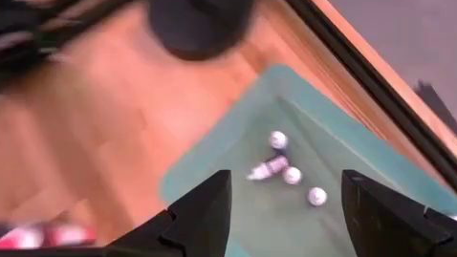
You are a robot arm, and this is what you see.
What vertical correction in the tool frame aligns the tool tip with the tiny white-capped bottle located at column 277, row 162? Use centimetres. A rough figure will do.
10 cm down
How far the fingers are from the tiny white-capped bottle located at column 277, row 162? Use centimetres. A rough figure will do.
24 cm
